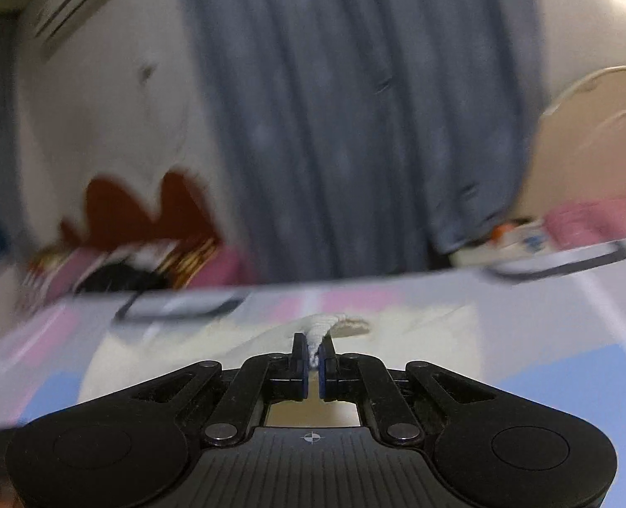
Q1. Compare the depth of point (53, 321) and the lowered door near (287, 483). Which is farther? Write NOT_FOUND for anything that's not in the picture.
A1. NOT_FOUND

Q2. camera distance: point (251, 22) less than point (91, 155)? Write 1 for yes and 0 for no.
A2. 1

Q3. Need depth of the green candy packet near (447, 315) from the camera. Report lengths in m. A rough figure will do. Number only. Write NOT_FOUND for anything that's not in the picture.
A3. NOT_FOUND

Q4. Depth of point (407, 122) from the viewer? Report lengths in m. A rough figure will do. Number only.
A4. 0.97

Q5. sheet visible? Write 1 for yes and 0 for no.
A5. 1

